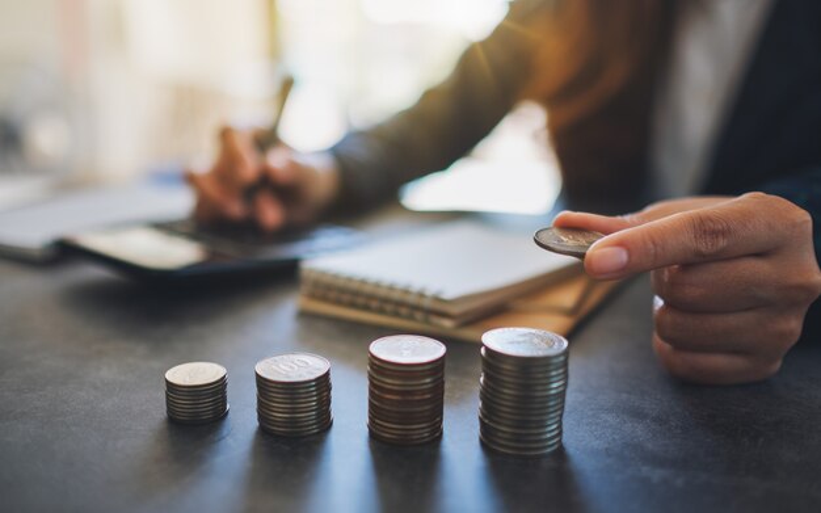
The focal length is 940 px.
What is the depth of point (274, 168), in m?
0.536
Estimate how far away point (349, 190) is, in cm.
60.1
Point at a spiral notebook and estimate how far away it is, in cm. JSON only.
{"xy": [445, 280], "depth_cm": 40.7}
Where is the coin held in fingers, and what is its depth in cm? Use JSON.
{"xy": [567, 240], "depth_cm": 33.0}
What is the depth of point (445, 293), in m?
0.388
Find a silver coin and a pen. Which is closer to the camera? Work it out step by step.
Silver coin: at (525, 343), depth ≈ 30.8 cm
Pen: at (269, 137), depth ≈ 58.4 cm
Compare the depths: 30.8 < 58.4
Answer: silver coin
